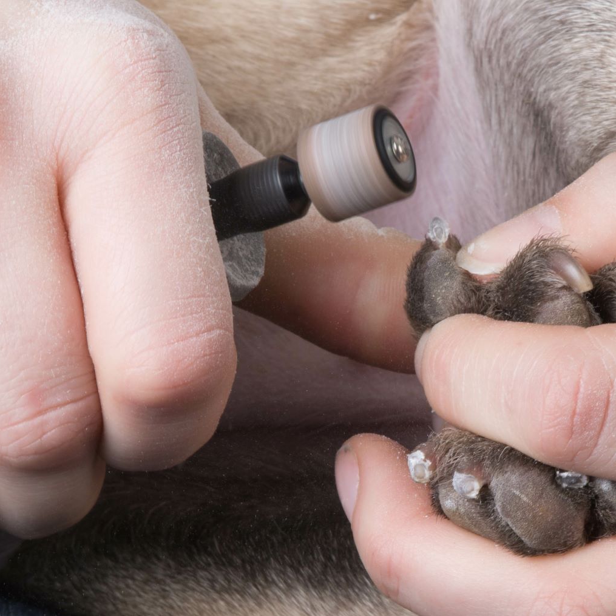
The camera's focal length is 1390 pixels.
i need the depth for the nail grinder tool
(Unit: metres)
0.184 metres

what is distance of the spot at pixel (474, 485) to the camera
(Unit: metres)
0.200 metres

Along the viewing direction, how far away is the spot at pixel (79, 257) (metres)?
0.187 metres

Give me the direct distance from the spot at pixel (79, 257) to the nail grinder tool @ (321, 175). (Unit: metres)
0.035 metres

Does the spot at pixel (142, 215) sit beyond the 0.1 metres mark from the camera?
yes

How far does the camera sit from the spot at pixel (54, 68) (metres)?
0.194 metres

